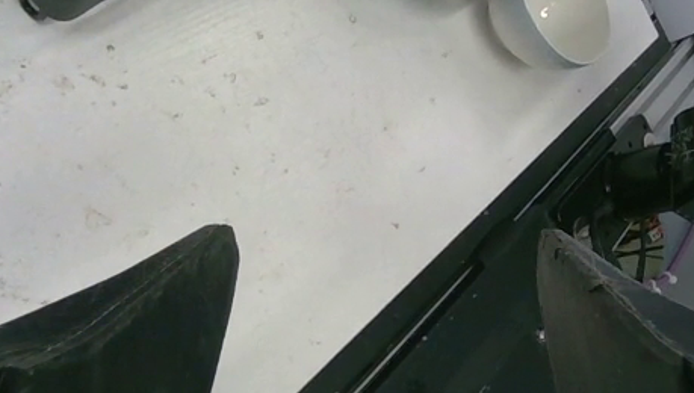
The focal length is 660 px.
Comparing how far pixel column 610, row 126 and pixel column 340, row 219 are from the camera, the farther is pixel column 610, row 126.
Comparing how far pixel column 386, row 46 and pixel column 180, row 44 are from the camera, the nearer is pixel column 180, row 44.
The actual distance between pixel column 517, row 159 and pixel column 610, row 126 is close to 6.0 inches.
